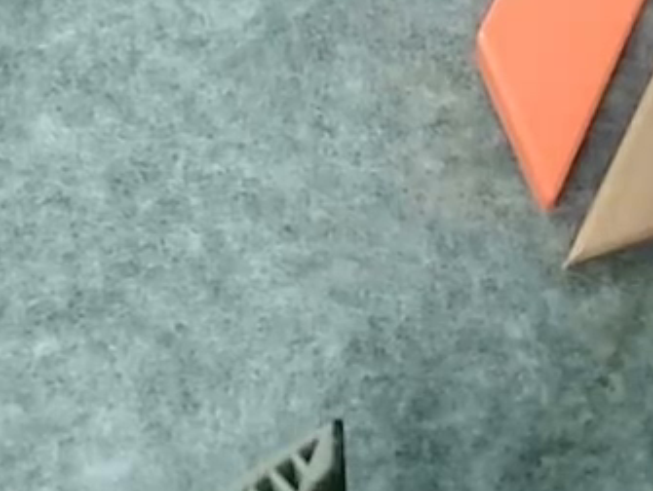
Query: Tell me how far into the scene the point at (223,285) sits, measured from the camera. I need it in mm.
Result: 145 mm
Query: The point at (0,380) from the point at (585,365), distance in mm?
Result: 91 mm
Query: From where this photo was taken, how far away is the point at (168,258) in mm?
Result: 147 mm
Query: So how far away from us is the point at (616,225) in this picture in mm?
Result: 137 mm
